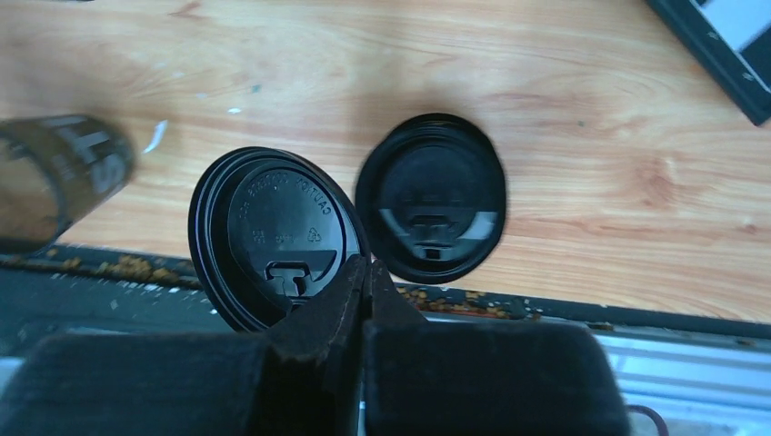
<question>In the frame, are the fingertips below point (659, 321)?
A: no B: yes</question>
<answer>A</answer>
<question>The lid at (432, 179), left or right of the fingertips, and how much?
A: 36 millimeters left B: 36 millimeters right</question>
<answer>B</answer>
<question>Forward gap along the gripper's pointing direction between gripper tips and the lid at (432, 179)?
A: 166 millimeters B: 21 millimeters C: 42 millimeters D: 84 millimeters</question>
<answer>D</answer>
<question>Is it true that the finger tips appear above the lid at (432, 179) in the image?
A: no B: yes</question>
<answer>A</answer>
